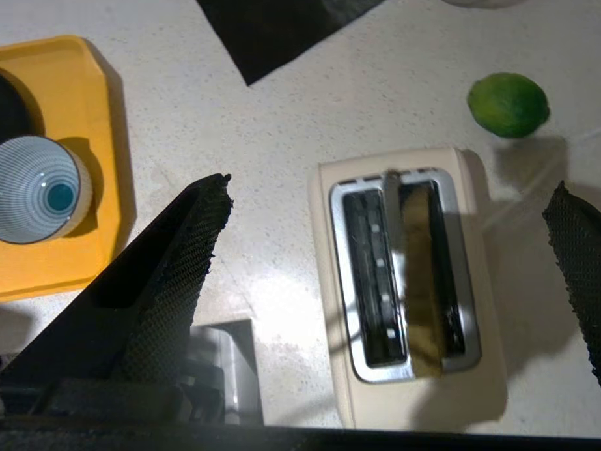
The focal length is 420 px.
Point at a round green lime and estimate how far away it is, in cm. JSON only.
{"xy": [508, 103], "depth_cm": 41.5}
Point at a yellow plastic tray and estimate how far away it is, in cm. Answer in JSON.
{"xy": [99, 176], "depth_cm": 47.8}
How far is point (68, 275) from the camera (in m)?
0.485
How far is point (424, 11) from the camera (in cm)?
49.2
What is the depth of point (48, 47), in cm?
50.3
